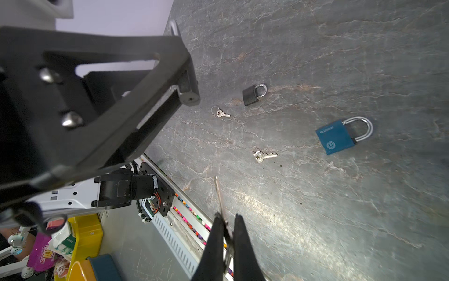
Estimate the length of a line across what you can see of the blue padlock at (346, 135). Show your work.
Actual size ≈ 3.5 cm
Endpoints: (341, 121), (350, 146)
Size in pixels = sqrt((350 - 341)^2 + (146 - 121)^2) = 27 px
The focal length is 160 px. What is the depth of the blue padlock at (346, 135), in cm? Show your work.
Distance = focal length * actual size / size in pixels = 160 * 3.5 / 27 = 20.7 cm
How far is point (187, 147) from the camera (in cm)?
42.3
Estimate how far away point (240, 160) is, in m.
0.321
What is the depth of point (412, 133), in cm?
18.8
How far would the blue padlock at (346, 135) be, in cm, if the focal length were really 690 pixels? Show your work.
Distance = focal length * actual size / size in pixels = 690 * 3.5 / 27 = 89.4 cm
